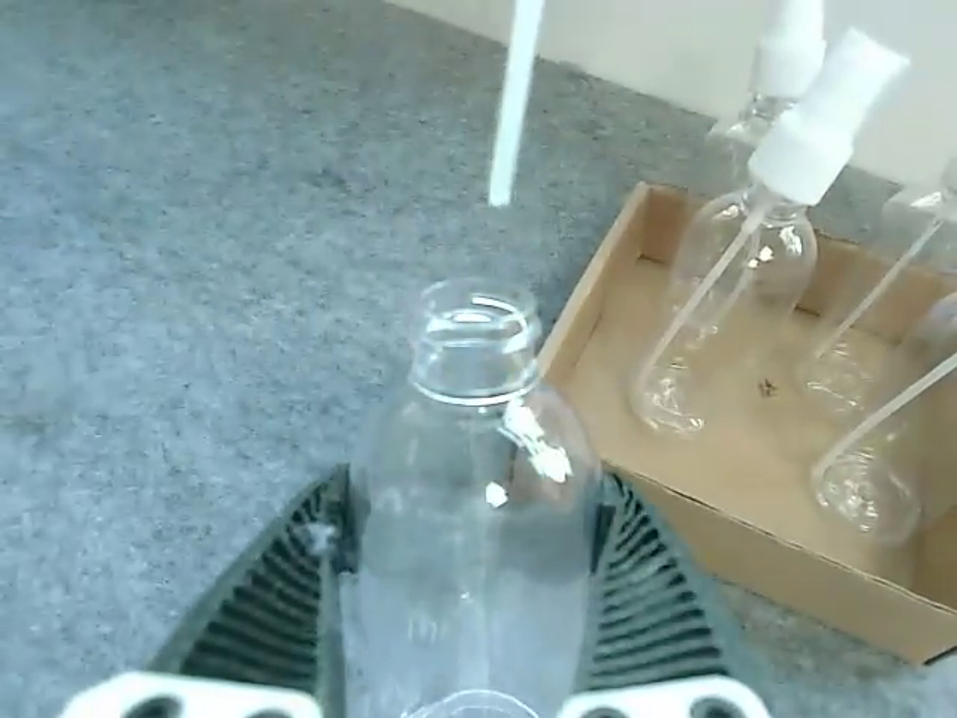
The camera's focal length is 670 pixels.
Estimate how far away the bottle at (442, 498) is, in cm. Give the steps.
True size ≈ 4.2 cm
Edge pixels: (351, 495), (595, 505)
Size in the image = √((595 - 351)² + (505 - 495)²) = 244 px
Distance = focal length · true size / size in the image = 670 · 4.2 / 244 = 11.5 cm
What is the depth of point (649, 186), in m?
0.308
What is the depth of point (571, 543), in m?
0.115
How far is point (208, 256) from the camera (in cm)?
31.5
